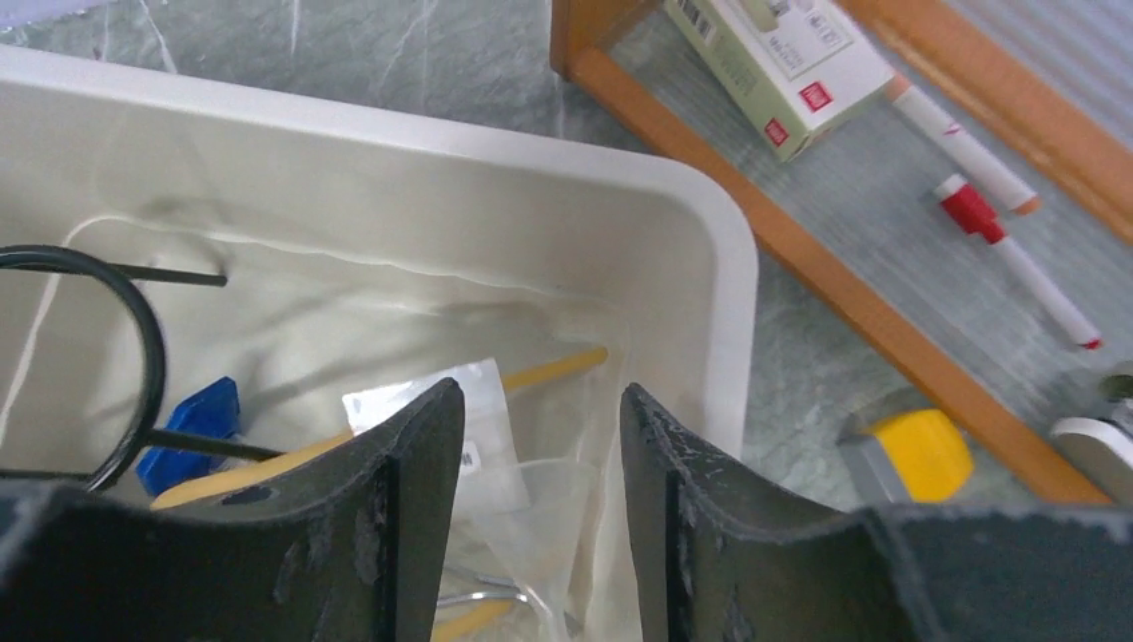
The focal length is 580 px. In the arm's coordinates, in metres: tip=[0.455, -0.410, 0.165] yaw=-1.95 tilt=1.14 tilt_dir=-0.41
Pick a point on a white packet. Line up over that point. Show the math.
White packet: pixel (372, 404)
Going straight down, the gripper lands at: (528, 430)
Gap right in the image ≈ -0.059 m
Gap up in the image ≈ 0.003 m
Image right, in the arm's axes = (cos(yaw), sin(yaw)) = (cos(-1.95), sin(-1.95)) = (-0.370, -0.929)
Image up, in the arm's axes = (-sin(yaw), cos(yaw)) = (0.929, -0.370)
Move = gap right * image right + gap up * image up = -0.059 * (-0.370, -0.929) + 0.003 * (0.929, -0.370) = (0.025, 0.054) m
Goal = tip + move = (0.455, -0.410) + (0.025, 0.054) = (0.480, -0.356) m
Length of the move = sqrt(0.025^2 + 0.054^2) = 0.060 m
Lined up already (within 0.02 m)? 0.060 >= 0.02, so no
